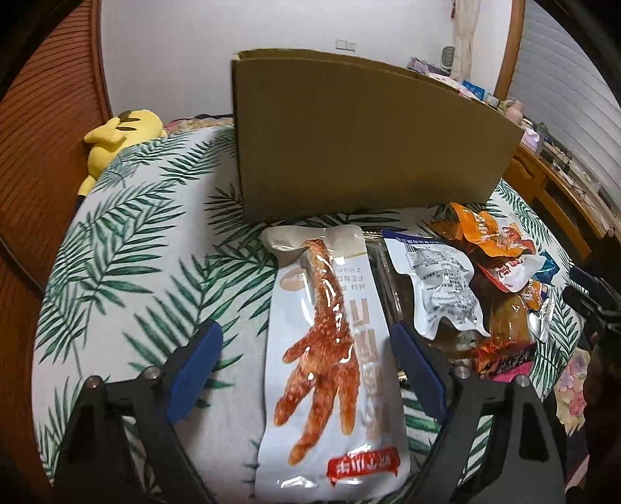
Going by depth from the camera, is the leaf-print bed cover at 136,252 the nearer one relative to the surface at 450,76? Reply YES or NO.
YES
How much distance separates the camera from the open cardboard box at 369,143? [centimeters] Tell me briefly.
14.9cm, roughly.
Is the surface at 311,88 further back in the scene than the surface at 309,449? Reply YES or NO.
YES
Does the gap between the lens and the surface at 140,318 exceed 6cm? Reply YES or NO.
YES
